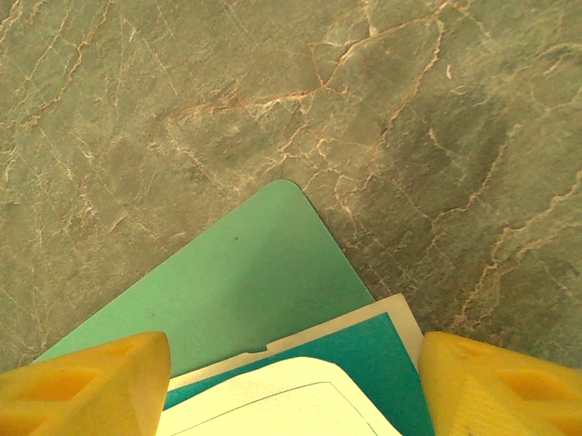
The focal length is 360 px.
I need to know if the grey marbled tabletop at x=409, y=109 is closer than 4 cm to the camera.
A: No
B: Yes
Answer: A
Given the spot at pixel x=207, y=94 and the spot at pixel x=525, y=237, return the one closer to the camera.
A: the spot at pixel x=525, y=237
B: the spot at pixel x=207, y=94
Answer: A
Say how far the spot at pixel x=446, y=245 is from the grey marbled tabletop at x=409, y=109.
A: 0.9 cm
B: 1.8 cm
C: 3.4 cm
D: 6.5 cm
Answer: C
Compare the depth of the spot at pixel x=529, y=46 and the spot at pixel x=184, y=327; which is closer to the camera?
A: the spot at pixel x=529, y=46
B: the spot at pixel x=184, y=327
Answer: A
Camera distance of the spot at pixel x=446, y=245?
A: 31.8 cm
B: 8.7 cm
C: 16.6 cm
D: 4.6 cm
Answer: B
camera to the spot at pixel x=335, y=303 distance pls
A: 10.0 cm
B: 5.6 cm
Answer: A
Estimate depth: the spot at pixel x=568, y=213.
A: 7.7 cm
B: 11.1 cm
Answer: A
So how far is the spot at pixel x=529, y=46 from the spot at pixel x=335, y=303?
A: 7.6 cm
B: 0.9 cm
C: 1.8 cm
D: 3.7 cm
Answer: A
